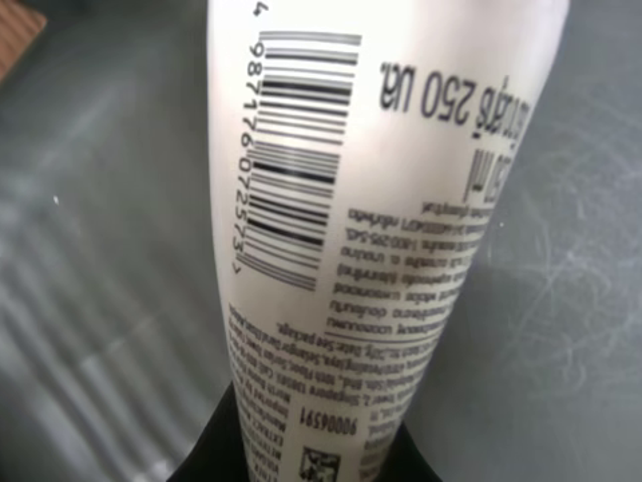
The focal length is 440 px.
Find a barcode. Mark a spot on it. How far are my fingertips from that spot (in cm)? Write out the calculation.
Where the fingertips would meet: pixel (292, 396), depth ≈ 9.5 cm
Barcode: pixel (310, 58), depth ≈ 5.4 cm
Forward = object depth − fingertip depth = 5.4 − 9.5 = -4.1 cm
Right of the fingertips ≈ 0.3 cm
Down from the fingertips ≈ -5.6 cm
Distance = √(forward² + right² + down²) = √((-4.1)² + 0.3² + (-5.6)²) = 6.9 cm
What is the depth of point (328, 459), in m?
0.061
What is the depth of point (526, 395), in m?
0.098
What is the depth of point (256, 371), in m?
0.068
